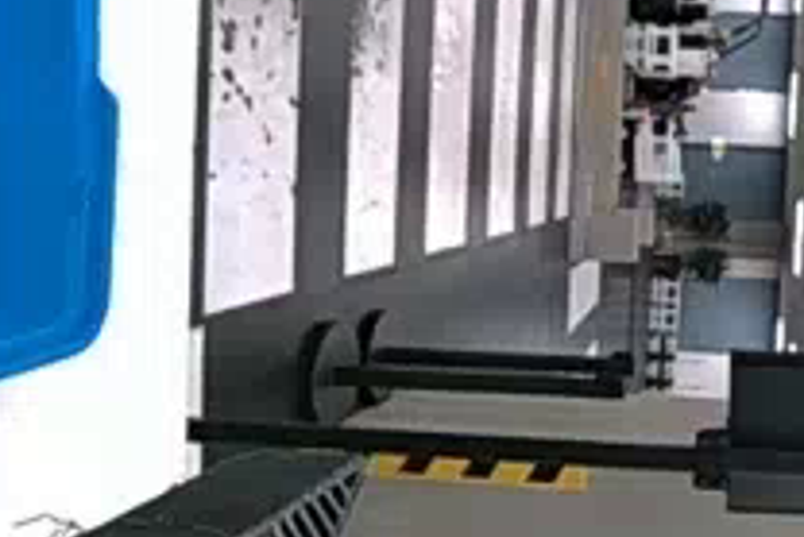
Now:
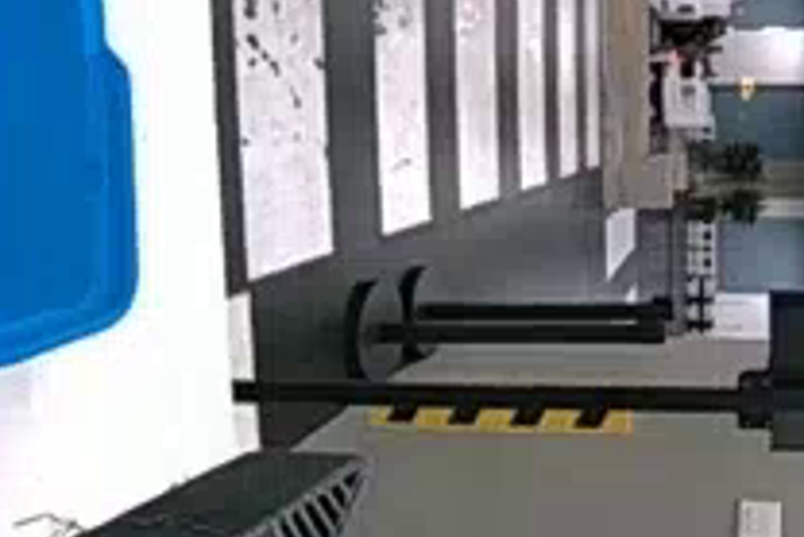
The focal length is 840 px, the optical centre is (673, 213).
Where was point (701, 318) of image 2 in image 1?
[661, 376]
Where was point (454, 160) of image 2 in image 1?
[421, 205]
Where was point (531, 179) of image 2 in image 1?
[498, 228]
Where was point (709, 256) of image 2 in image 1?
[672, 314]
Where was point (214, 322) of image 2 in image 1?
[173, 355]
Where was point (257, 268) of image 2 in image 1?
[216, 303]
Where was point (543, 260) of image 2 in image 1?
[505, 309]
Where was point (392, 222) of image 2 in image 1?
[354, 263]
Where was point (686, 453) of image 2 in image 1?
[639, 512]
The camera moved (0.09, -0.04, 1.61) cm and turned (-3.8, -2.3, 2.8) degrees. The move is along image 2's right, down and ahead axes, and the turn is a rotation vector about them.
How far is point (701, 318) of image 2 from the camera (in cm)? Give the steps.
Match in image 1: (661, 376)
Lens distortion: small
Without the rotation = (661, 376) rotated by (3.8, 2.3, -2.8) degrees = (701, 318)
Disparity in x = 701 - 701 = 0 px, too small to triangulate
Estimated depth: about 1287.2 cm
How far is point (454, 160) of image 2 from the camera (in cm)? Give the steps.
Match in image 1: (421, 205)
Lens distortion: small
Without the rotation = (421, 205) rotated by (3.8, 2.3, -2.8) degrees = (455, 161)
Disparity in x = 455 - 454 = 1 px, too small to triangulate
Estimated depth: about 322.1 cm
